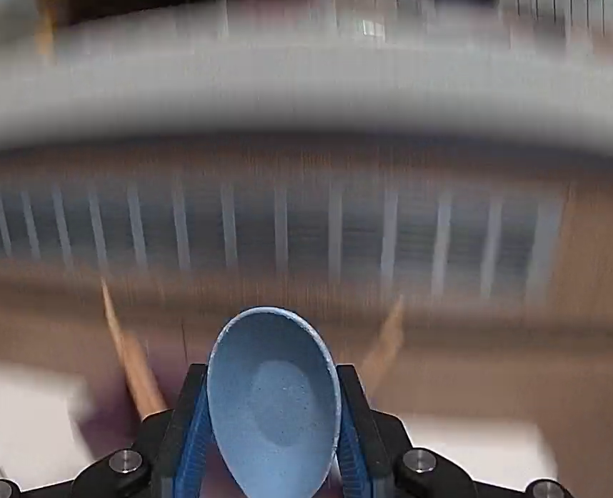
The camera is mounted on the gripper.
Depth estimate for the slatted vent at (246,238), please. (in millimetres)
321 millimetres
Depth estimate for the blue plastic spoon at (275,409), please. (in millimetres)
111 millimetres
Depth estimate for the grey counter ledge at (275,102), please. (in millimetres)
268 millimetres
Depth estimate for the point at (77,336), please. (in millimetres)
385 millimetres
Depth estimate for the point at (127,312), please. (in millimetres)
365 millimetres
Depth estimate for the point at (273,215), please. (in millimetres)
312 millimetres
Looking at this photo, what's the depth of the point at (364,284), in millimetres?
324 millimetres
